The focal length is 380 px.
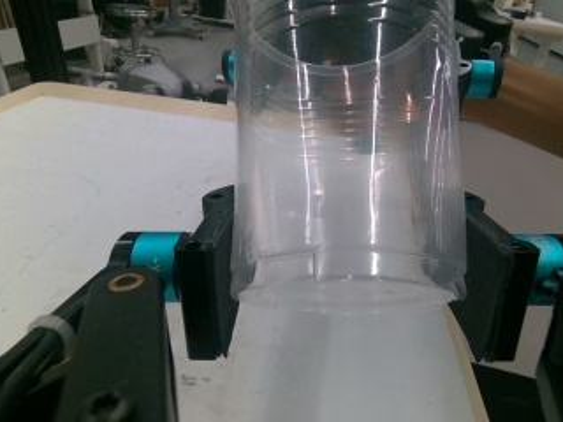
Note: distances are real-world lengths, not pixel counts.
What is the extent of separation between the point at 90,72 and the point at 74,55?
0.317 meters

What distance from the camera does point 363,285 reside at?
0.257ft

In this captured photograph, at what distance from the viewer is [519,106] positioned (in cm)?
29.1

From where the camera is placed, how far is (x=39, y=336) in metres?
0.070

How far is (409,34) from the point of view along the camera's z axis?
8.5 centimetres

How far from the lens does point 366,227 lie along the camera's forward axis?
0.261ft

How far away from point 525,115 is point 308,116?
0.288 metres

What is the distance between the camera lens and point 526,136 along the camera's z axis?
1.011ft

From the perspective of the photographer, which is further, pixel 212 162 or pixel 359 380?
pixel 212 162

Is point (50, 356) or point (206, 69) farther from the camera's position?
point (206, 69)

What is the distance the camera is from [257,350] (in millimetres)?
238

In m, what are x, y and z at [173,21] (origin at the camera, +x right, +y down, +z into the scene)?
(-1.086, -1.909, 3.910)

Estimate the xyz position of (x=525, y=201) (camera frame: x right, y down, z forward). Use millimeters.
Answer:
(1196, -47, 1795)

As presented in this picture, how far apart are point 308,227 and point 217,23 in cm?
510.7

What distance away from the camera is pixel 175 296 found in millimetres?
85

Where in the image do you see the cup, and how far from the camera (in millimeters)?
[345, 176], 82 millimeters

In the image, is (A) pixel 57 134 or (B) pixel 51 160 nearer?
(B) pixel 51 160
